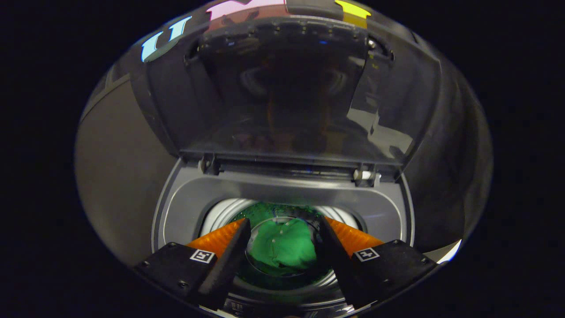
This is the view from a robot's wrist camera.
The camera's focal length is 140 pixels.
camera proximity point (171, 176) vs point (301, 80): Point (301, 80).
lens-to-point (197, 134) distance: 6.7 in.
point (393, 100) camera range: 3.9 in.
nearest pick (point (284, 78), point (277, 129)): Point (284, 78).
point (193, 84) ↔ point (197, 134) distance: 3.3 in.
